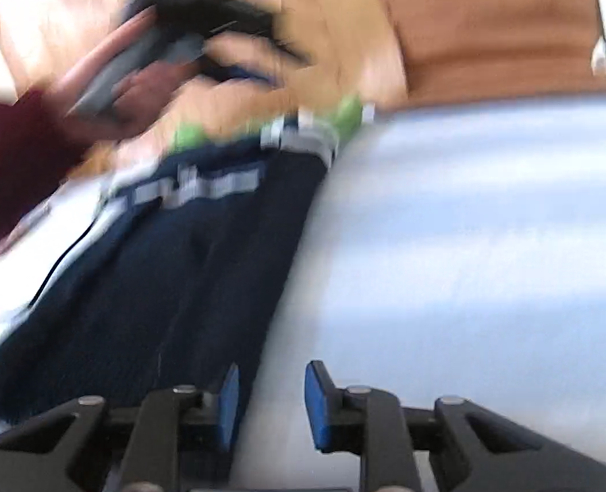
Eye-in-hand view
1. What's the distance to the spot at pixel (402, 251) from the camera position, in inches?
approximately 12.7 in
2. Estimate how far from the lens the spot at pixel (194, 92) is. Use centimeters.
approximately 68.1 cm
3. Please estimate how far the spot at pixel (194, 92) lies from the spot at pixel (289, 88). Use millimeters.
approximately 165 mm
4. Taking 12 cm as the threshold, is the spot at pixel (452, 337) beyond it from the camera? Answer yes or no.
yes
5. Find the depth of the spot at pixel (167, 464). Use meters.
approximately 0.062 m
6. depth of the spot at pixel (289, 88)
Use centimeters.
approximately 65.1 cm
